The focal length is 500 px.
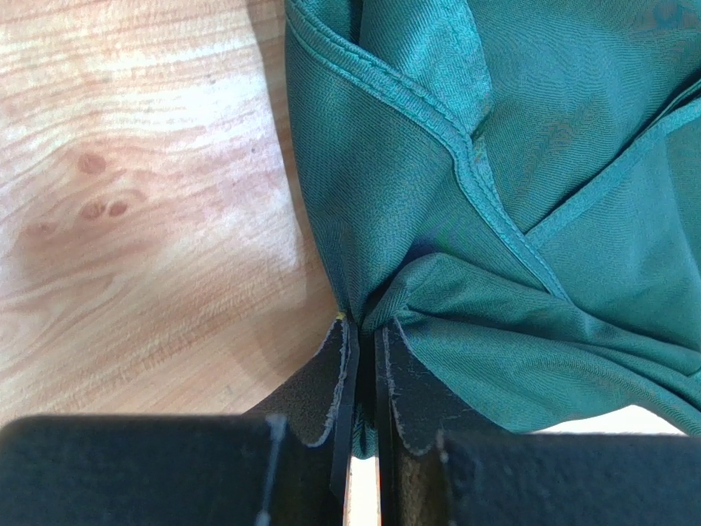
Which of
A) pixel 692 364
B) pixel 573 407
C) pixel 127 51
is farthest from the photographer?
pixel 692 364

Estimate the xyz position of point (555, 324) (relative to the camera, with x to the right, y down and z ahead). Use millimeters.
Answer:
(79, 24, 189)

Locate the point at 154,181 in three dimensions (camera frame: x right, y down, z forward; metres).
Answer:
(-0.047, -0.020, 0.122)

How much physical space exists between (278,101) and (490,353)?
10.6 centimetres

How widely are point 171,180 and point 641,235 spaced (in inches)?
7.28

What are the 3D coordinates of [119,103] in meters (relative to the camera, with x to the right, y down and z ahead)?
(-0.052, -0.036, 0.115)

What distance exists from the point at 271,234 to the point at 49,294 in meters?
0.055

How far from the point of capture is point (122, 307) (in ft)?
0.411

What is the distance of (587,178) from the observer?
0.186 meters

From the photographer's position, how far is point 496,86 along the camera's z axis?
156 mm

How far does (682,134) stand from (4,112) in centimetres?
23.3

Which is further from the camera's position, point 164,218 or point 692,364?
point 692,364

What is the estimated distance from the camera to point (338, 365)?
0.333ft

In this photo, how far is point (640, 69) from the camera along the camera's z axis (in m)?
0.186

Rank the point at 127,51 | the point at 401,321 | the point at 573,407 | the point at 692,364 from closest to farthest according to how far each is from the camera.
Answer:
the point at 127,51 < the point at 401,321 < the point at 573,407 < the point at 692,364

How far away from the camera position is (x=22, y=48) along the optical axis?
0.105 meters

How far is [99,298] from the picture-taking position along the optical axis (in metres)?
0.122

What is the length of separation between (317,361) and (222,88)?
0.071 meters

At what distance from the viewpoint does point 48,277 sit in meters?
0.116

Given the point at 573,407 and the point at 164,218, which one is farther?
the point at 573,407

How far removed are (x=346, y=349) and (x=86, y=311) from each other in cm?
6.4

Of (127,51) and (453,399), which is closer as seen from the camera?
(453,399)

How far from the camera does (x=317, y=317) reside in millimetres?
151
